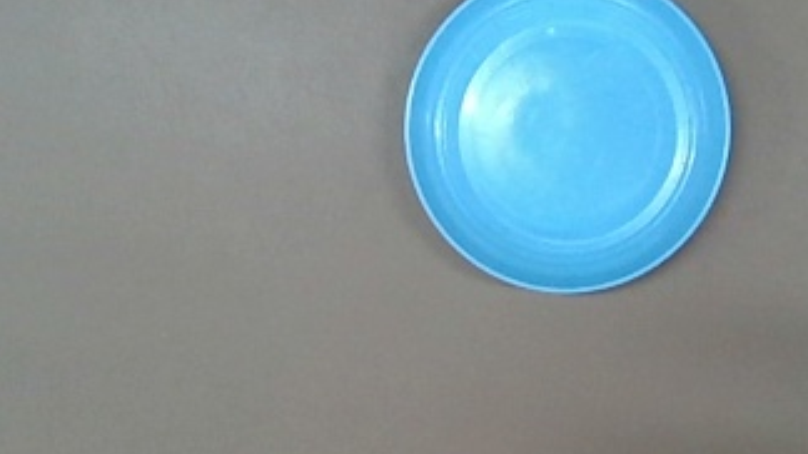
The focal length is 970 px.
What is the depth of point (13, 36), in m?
0.617
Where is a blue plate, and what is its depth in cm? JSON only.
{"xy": [567, 125], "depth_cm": 61.0}
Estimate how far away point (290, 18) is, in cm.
61.1
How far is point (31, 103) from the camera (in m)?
0.622
